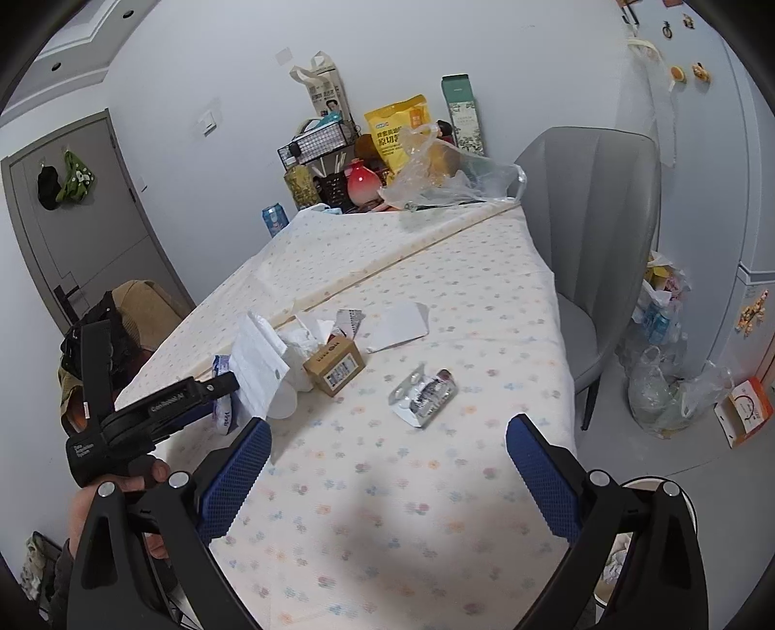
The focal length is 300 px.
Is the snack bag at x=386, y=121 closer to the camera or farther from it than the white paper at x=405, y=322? farther
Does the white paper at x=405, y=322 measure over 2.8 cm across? Yes.
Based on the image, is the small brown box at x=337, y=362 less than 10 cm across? Yes.
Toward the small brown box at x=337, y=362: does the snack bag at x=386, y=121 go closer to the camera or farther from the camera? closer
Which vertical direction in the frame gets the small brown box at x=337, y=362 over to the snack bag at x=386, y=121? up
